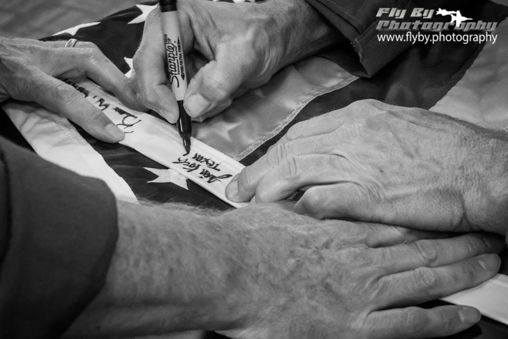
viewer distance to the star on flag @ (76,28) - 35.0 in
